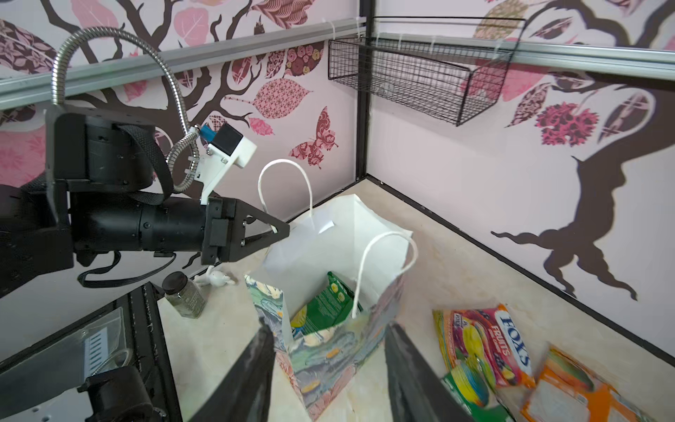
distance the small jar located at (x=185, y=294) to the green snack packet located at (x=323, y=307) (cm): 28.6
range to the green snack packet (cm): 43.7
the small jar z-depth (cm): 48.1
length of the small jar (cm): 11.0
